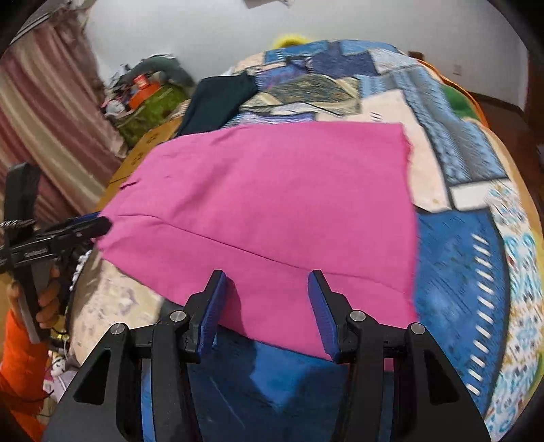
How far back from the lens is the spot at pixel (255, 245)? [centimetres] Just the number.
13.3
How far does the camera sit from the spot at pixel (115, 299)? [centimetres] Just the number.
12.7
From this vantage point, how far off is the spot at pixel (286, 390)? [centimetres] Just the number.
8.3
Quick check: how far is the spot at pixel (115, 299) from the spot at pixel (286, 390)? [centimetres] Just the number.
13.9
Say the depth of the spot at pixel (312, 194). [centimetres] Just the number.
15.6
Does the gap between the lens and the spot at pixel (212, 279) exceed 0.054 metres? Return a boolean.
true
